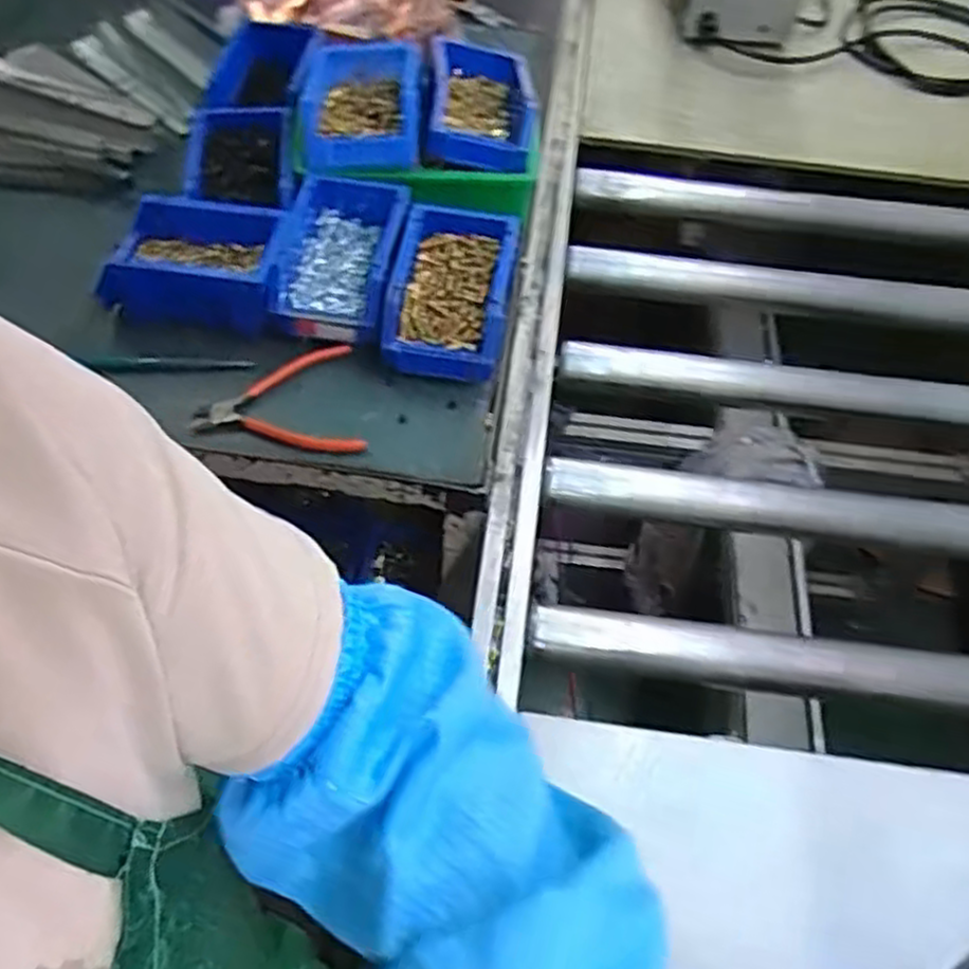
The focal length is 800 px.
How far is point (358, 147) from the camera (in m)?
0.774
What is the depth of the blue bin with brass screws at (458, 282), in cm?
73.7
